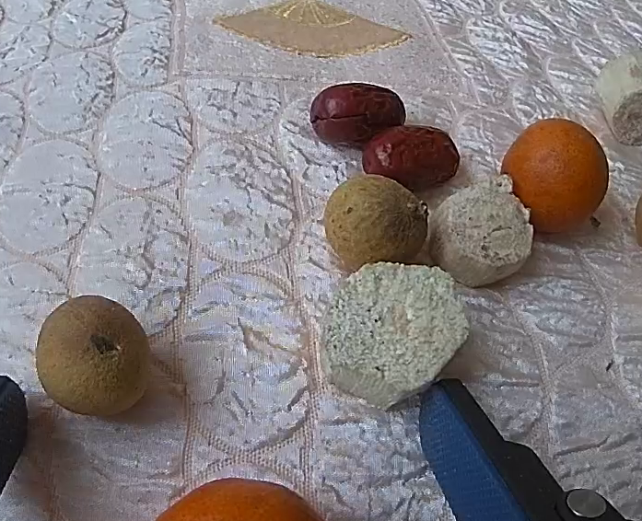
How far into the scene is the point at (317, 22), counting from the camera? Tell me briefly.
Seen from the camera, the point at (317, 22) lies at a depth of 0.211 m.
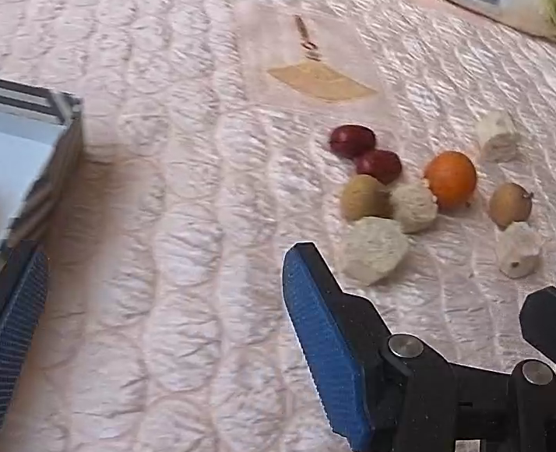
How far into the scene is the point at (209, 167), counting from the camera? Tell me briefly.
Seen from the camera, the point at (209, 167) lies at a depth of 0.244 m.
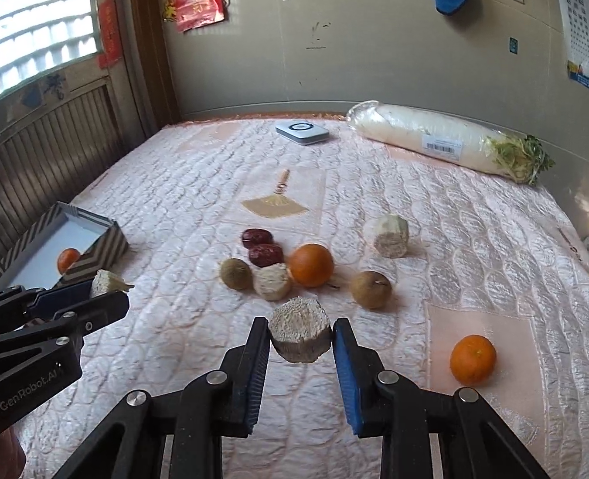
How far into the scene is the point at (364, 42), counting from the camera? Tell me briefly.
Seen from the camera, the point at (364, 42) lies at a depth of 0.551 m.
